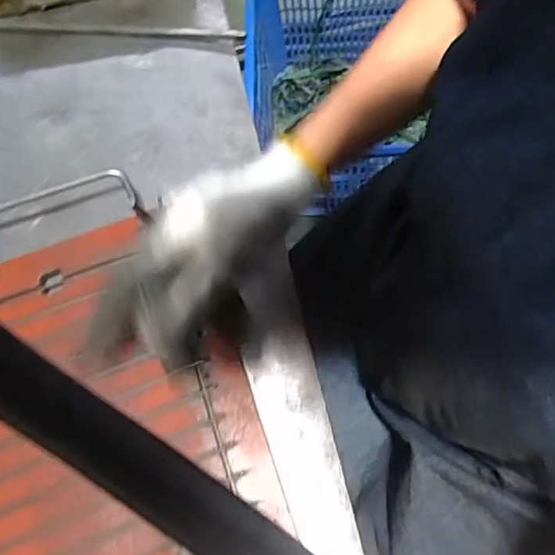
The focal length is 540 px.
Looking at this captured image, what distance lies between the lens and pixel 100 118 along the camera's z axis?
0.50 m

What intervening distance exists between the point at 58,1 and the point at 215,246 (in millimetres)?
377

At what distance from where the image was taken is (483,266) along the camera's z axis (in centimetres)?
26.9

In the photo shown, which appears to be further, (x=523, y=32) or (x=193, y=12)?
(x=193, y=12)

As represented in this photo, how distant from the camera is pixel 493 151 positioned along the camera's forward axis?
0.25 m

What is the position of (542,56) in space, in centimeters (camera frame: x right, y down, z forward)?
(11.3, -9.4, 20.6)

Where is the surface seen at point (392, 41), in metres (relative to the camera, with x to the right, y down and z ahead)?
(0.081, -0.168, 0.351)

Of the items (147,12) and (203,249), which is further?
(147,12)

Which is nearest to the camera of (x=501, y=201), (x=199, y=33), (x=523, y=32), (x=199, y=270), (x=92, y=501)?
(x=523, y=32)

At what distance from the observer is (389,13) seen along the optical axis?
1110 mm

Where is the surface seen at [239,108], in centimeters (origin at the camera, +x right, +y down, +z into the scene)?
(-3.5, -15.8, 48.4)

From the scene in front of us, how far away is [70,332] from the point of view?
439 mm

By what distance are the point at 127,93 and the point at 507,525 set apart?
50.2cm

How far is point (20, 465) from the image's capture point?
1.374 ft

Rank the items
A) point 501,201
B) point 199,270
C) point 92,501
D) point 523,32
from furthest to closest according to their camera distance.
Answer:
point 92,501
point 199,270
point 501,201
point 523,32

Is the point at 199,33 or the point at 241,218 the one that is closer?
the point at 241,218

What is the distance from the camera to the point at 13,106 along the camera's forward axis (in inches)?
19.92

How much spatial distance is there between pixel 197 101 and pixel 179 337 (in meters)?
0.26

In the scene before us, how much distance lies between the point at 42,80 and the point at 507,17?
443 millimetres

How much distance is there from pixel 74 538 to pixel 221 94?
0.36 m

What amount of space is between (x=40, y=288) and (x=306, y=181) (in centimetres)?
24.2

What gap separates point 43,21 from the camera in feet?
1.70

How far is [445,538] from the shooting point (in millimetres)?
495
